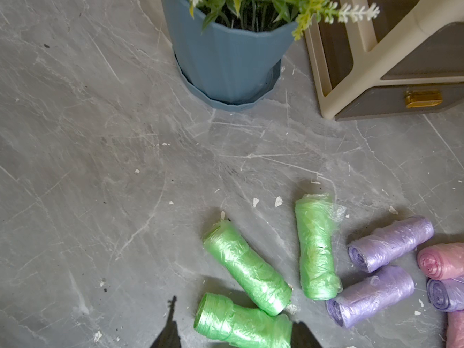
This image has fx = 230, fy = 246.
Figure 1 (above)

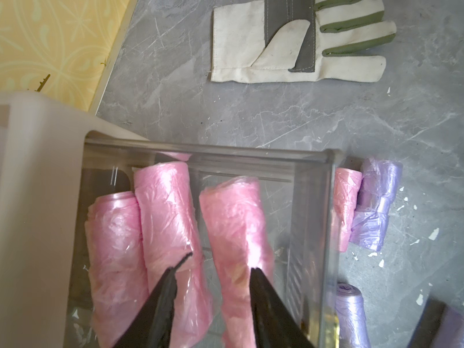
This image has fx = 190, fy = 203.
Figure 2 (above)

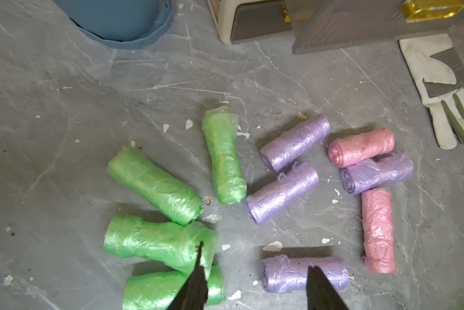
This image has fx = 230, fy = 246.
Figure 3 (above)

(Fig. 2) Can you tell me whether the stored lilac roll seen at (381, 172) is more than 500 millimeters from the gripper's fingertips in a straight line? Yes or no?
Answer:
no
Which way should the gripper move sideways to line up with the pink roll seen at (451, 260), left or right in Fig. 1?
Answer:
right
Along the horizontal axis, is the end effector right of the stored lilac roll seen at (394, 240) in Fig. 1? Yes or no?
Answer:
no
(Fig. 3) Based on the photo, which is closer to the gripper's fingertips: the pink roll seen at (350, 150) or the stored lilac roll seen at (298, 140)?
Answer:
the stored lilac roll
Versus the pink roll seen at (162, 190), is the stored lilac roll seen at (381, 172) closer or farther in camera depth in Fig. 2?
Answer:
farther
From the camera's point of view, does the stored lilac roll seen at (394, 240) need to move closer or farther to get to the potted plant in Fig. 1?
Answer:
closer
